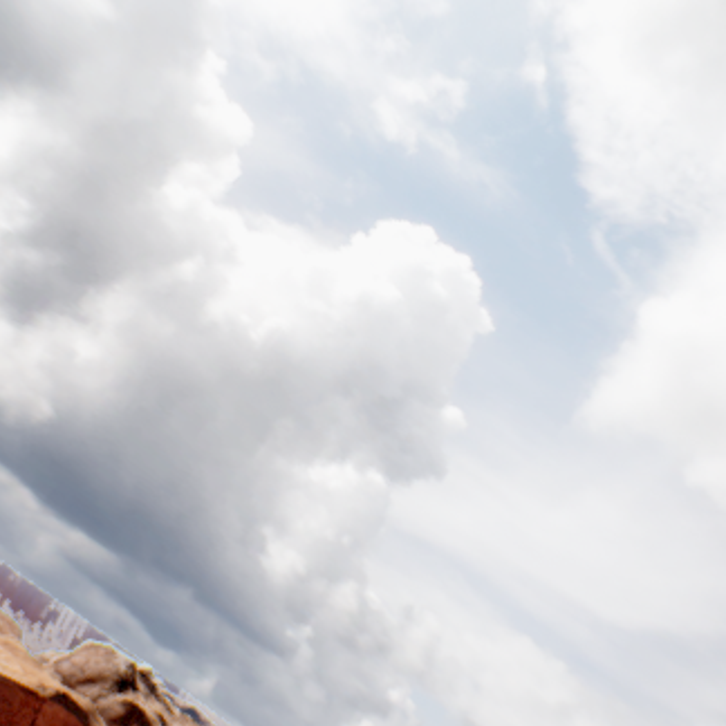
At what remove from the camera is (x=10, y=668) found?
3700cm

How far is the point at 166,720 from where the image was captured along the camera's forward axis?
198ft

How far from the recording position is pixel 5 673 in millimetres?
35587

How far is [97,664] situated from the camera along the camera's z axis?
5696 cm

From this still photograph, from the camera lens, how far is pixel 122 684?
2201 inches

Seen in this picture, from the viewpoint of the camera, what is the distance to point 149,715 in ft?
175

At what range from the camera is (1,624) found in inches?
2663
